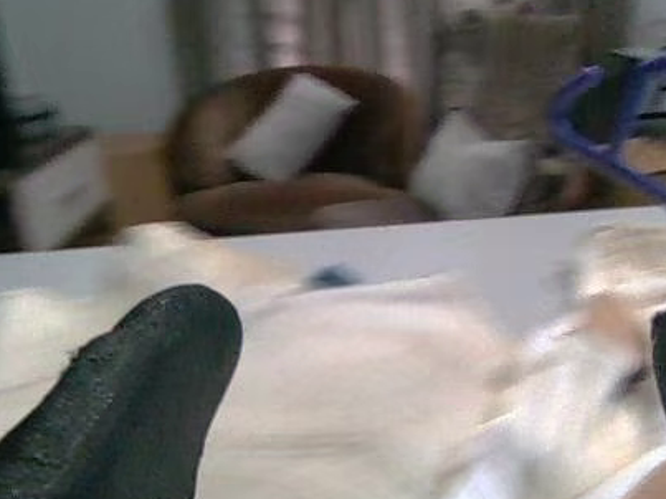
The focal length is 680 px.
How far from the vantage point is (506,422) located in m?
0.27

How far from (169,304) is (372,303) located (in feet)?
1.24

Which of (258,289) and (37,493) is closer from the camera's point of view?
(37,493)

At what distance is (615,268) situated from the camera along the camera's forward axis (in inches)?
20.91

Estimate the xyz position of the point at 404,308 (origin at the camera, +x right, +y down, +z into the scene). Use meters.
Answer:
(0.049, 0.040, 0.458)

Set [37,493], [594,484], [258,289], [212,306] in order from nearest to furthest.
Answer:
[37,493] < [212,306] < [594,484] < [258,289]

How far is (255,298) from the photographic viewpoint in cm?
46.3

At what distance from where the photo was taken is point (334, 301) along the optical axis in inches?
18.02

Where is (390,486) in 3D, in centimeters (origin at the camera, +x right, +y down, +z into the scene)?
(2.3, 9.5, 26.7)

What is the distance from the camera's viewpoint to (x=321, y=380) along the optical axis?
0.36 metres

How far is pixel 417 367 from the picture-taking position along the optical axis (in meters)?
0.36

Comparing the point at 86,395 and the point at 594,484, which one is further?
the point at 594,484

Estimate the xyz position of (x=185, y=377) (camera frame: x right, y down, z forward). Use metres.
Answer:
(-0.018, 0.016, 0.084)

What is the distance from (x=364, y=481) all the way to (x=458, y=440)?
1.70 inches

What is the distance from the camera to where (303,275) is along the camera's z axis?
0.62 metres

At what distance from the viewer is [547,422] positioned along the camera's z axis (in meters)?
0.27

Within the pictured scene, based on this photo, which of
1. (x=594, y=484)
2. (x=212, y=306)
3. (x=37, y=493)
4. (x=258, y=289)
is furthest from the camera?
(x=258, y=289)

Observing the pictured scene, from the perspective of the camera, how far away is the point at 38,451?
6.3cm

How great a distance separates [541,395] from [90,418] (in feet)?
0.83

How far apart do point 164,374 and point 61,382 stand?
0.01 metres

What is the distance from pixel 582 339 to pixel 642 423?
0.213 feet

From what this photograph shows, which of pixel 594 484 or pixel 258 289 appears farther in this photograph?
pixel 258 289
